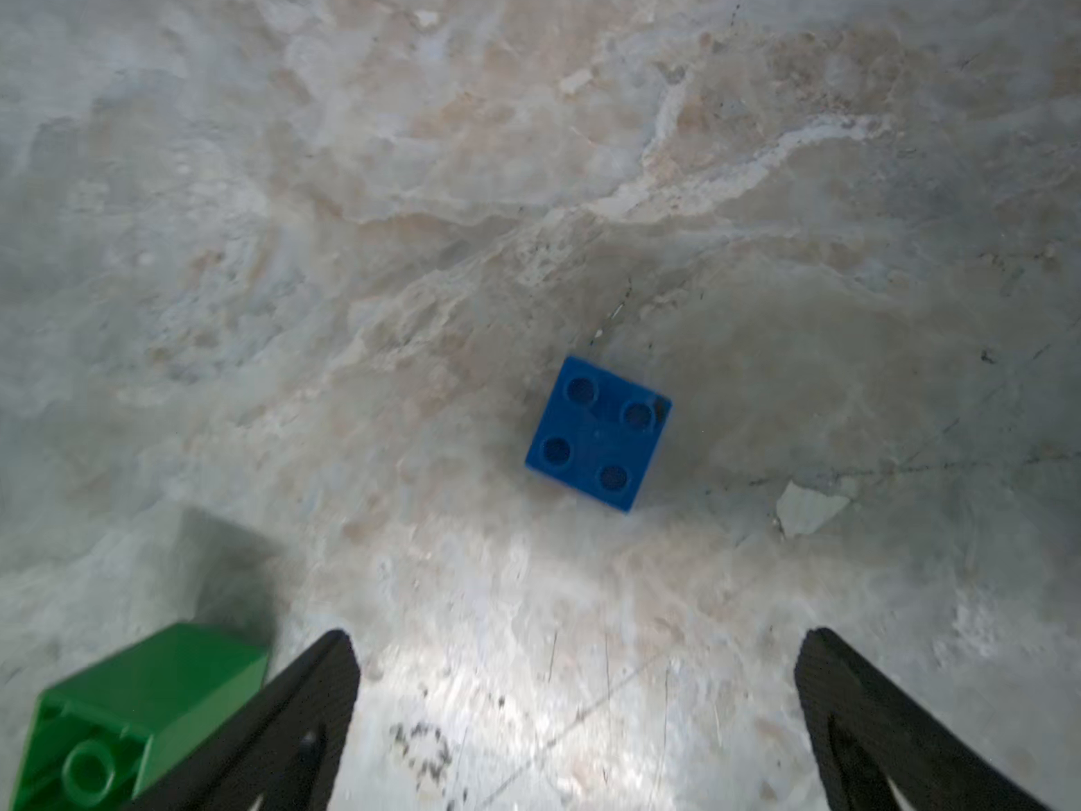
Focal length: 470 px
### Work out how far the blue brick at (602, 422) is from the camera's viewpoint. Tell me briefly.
Roughly 13.0 cm.

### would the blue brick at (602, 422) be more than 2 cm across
yes

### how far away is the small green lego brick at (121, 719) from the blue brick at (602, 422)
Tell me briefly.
14.0 cm or so.

